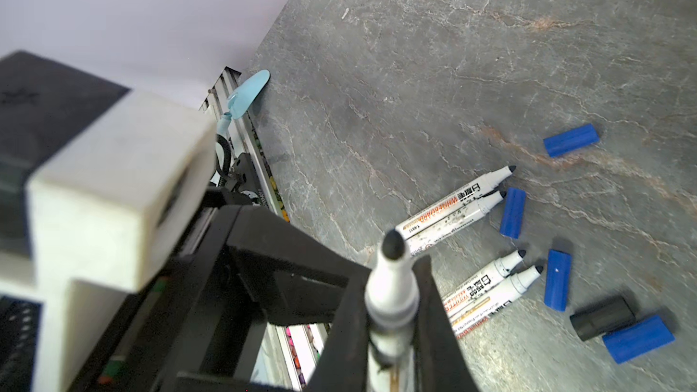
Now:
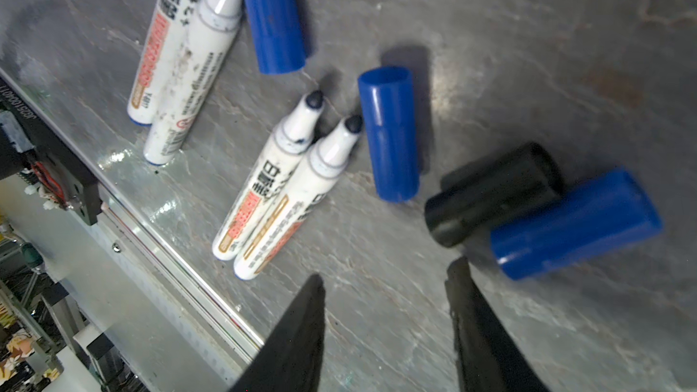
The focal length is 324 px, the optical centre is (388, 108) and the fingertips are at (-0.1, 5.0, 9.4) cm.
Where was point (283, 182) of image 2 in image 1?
[489, 289]
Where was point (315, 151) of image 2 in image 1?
[516, 276]
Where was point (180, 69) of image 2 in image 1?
[452, 220]
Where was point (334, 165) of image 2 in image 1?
[525, 287]
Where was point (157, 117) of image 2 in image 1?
[417, 238]
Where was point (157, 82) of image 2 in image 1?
[429, 222]
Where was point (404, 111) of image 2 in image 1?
[564, 273]
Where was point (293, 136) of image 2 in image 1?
[506, 266]
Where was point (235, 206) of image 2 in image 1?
[447, 298]
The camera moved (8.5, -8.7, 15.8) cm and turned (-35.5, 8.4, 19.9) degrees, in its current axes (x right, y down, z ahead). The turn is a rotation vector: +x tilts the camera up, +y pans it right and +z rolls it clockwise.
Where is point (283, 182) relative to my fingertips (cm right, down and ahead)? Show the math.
In image 1: (489, 289)
Lens distortion: small
With the camera's turn undone = (489, 289) rotated by (35.5, -8.4, -19.9) degrees = (446, 43)
Disparity in x = 446 - 283 = 163 px
Pixels from centre = 446 - 388 = 58 px
Depth = (focal length × move right - pixels from centre × move ahead) / disparity = (324 × 8.5 - 58 × 15.8) / 163 = (2754 - 916.4) / 163 = 1837.6 / 163 = 11.3 cm
Right of the camera ≈ -3.6 cm
Down from the camera ≈ 2.4 cm
Offset = (right, down, depth) - fingertips = (-3.6, 2.4, 11.3) - (-0.1, 5.0, 9.4) = (-3.5, -2.6, 1.9) cm
If I closed now, would that point be between the fingertips? no
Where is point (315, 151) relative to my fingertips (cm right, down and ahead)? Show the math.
In image 1: (516, 276)
Lens distortion: small
With the camera's turn undone = (516, 276) rotated by (35.5, -8.4, -19.9) degrees = (467, 24)
Disparity in x = 467 - 315 = 152 px
Pixels from centre = 467 - 388 = 79 px
Depth = (focal length × move right - pixels from centre × move ahead) / disparity = (324 × 8.5 - 79 × 15.8) / 152 = (2754 - 1248.2) / 152 = 1505.8 / 152 = 9.9 cm
Right of the camera = (x - centre x) × depth / focal length = (315 - 388) × 9.9 / 324 = -2.2 cm
Down from the camera = (y - centre y) × depth / focal length = (151 - 108) × 9.9 / 324 = 1.3 cm
Offset = (right, down, depth) - fingertips = (-2.2, 1.3, 9.9) - (-0.1, 5.0, 9.4) = (-2.1, -3.7, 0.5) cm
If I closed now, would that point be between the fingertips? no
